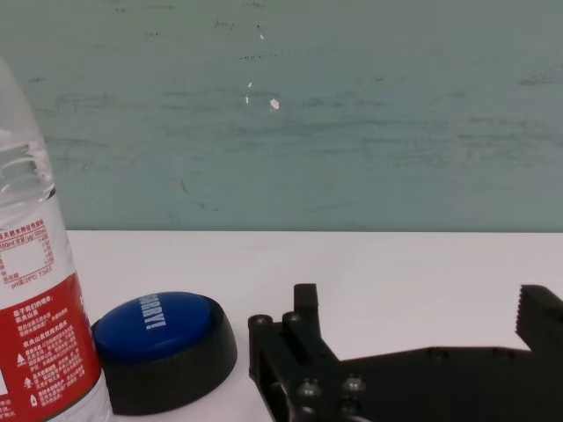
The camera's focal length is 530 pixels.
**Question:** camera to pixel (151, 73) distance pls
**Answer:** 50.5 cm

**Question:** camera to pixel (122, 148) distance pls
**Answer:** 54.2 cm

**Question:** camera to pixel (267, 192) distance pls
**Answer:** 51.7 cm

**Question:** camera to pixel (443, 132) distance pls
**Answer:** 45.5 cm

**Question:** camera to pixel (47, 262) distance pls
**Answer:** 21.7 cm

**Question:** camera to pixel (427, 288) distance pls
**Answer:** 38.5 cm

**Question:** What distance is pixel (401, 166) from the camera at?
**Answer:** 47.4 cm

